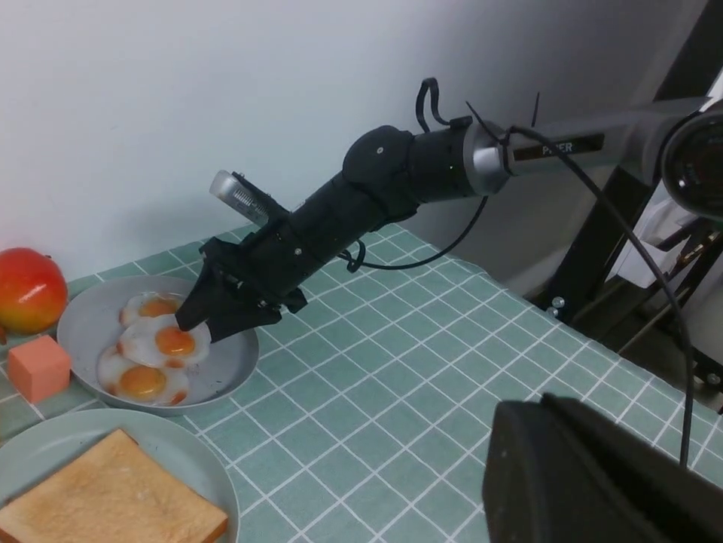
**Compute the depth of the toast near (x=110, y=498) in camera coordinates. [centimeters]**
48.3

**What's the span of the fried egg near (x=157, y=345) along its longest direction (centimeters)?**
8.4

